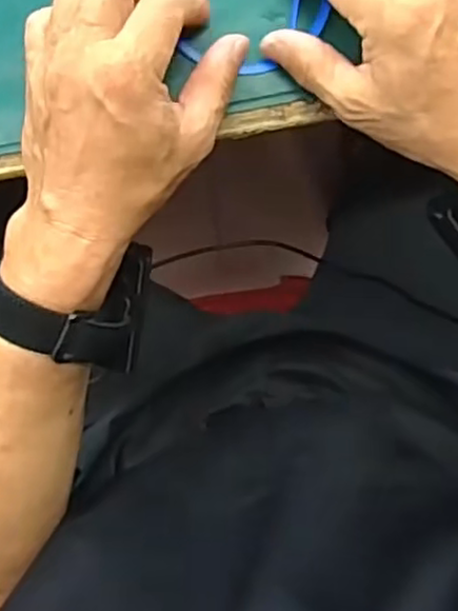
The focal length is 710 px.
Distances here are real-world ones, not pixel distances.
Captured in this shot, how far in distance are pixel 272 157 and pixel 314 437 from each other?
80.4 centimetres

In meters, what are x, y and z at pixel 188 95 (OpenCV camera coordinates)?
(-0.019, -0.104, 0.339)

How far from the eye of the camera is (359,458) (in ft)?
1.284

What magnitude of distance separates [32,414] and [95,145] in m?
0.134

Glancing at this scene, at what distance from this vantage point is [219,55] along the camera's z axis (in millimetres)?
341

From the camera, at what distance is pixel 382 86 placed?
322 mm

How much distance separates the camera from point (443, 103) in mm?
320

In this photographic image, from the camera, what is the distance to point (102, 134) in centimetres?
31.0

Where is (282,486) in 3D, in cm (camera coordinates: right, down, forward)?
(2.3, 7.8, 34.6)

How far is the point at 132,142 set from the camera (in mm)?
313

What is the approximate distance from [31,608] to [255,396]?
8.25 inches

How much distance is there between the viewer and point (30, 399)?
0.349 meters

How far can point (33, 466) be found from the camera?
0.360 meters

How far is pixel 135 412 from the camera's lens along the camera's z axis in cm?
54.1

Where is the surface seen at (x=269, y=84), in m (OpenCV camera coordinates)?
(0.022, -0.118, 0.368)

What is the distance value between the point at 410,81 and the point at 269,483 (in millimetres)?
194

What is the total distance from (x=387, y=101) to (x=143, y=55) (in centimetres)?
11.4

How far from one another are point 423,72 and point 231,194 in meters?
0.863
